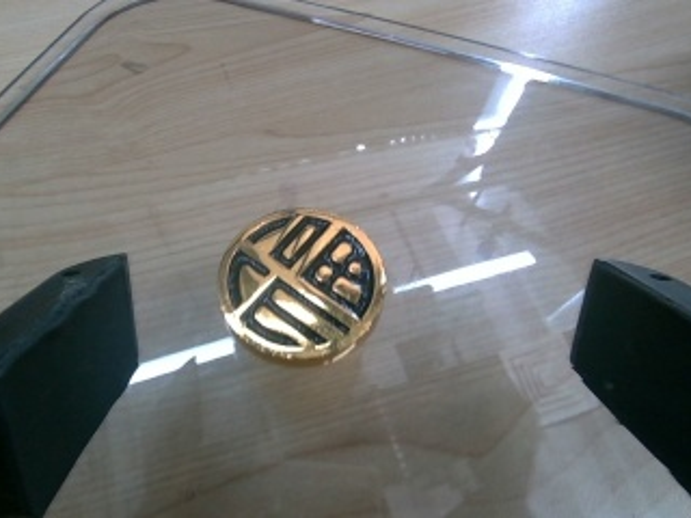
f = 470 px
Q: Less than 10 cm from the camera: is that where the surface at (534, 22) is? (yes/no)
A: no
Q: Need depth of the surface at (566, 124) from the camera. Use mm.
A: 164 mm
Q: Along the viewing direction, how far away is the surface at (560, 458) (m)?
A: 0.11 m
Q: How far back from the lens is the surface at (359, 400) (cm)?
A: 11 cm
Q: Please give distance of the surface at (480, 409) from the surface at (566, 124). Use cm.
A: 10 cm
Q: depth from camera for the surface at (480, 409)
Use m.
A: 0.11 m
